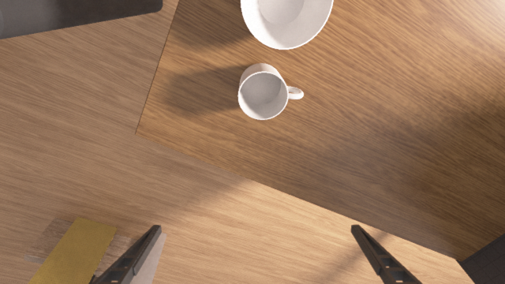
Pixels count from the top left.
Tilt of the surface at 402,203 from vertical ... 90 degrees
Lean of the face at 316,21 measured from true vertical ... 21 degrees
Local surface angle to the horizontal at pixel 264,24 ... 54 degrees
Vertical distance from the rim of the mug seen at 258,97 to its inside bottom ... 59 mm
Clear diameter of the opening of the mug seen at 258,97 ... 79 mm
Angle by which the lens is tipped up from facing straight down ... 31 degrees
